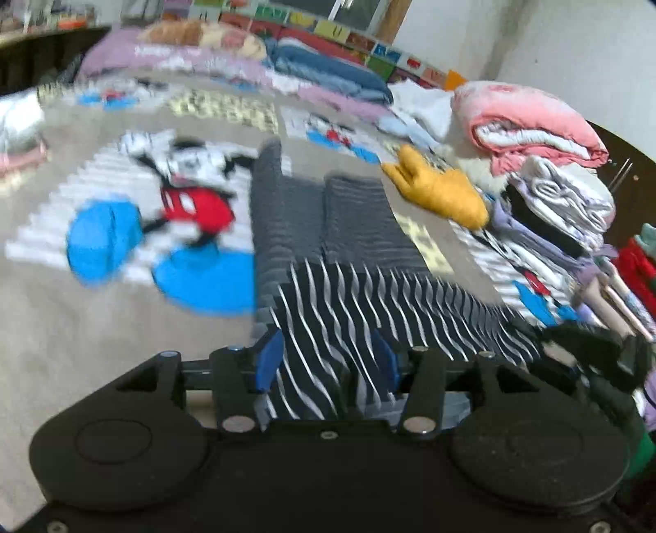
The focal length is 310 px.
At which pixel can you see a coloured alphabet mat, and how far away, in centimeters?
(386,53), 141.5 centimeters

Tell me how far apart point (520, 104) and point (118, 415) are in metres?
1.19

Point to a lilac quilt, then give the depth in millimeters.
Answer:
[172,58], 888 millimeters

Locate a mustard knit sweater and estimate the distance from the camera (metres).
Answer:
(438, 193), 0.514 metres

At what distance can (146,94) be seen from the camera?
596mm

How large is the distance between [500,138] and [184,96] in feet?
3.21

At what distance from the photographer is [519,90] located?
867 mm

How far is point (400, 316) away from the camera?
252mm

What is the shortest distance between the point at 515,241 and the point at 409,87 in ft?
3.94

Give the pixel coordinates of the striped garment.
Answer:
(348, 261)

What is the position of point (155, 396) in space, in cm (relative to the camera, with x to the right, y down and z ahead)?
(-4.4, 3.3, 6.2)

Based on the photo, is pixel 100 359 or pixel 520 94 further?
pixel 520 94

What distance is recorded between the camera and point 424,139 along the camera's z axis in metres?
1.09

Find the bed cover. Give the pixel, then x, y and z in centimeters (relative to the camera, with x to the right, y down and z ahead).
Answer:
(101, 328), at (-15.3, 4.3, 16.0)

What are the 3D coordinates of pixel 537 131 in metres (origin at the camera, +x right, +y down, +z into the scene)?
(0.706, -0.451, 0.798)

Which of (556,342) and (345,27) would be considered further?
(345,27)

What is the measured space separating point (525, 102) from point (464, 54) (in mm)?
1025

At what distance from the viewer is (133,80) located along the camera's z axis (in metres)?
0.69

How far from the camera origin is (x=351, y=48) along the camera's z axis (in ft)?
4.50

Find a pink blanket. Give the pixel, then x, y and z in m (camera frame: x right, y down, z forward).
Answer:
(529,122), at (0.676, -0.477, 0.795)

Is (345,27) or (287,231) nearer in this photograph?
(287,231)

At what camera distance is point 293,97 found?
104.6 cm

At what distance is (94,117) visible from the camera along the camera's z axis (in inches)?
16.11
